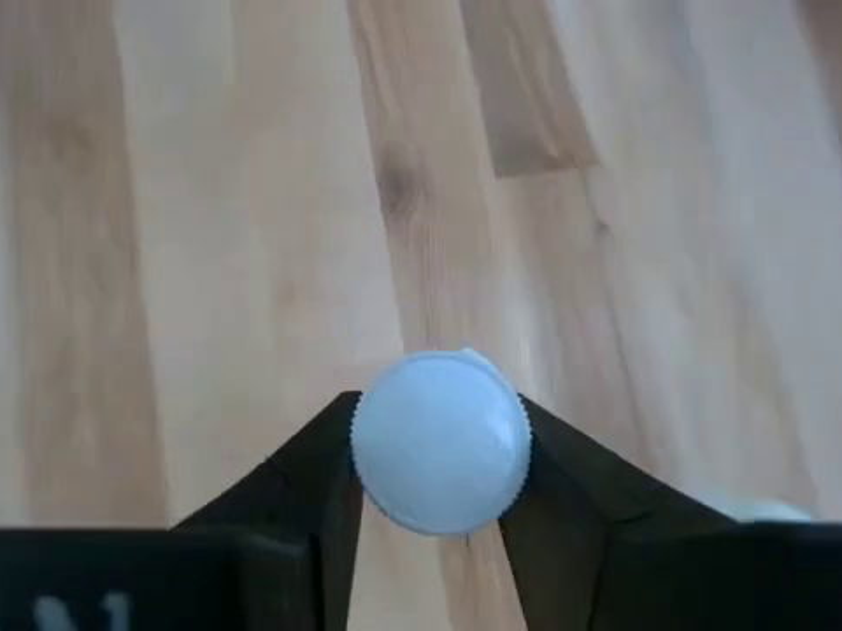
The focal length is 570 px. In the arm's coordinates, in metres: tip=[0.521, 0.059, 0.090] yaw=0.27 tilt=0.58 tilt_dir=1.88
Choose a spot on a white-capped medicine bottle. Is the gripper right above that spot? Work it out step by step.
White-capped medicine bottle: pixel (441, 439)
Spot straight below the gripper: (423, 417)
Gap right in the picture ≈ 0.001 m
Gap up in the picture ≈ -0.004 m
Picture right, in the arm's axes = (cos(yaw), sin(yaw)) = (cos(0.27), sin(0.27)) = (0.964, 0.267)
Picture up, in the arm's axes = (-sin(yaw), cos(yaw)) = (-0.267, 0.964)
Move = gap right × picture right + gap up × picture up = 0.001 × (0.964, 0.267) + (-0.004) × (-0.267, 0.964) = (0.002, -0.004) m
Target = tip + move = (0.521, 0.059) + (0.002, -0.004) = (0.523, 0.055) m
Length of the move = √(0.002² + (-0.004)²) = 0.004 m
Lined up (within 0.02 m)? 0.004 < 0.02, so yes
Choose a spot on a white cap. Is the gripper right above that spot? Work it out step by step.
White cap: pixel (379, 482)
Spot straight below the gripper: (423, 417)
Gap right in the picture ≈ -0.008 m
Gap up in the picture ≈ -0.011 m
Picture right, in the arm's axes = (cos(yaw), sin(yaw)) = (cos(0.27), sin(0.27)) = (0.964, 0.267)
Picture up, in the arm's axes = (-sin(yaw), cos(yaw)) = (-0.267, 0.964)
Move = gap right × picture right + gap up × picture up = -0.008 × (0.964, 0.267) + (-0.011) × (-0.267, 0.964) = (-0.005, -0.013) m
Target = tip + move = (0.521, 0.059) + (-0.005, -0.013) = (0.516, 0.046) m
Length of the move = √((-0.005)² + (-0.013)²) = 0.014 m
Lined up (within 0.02 m)? 0.014 < 0.02, so yes
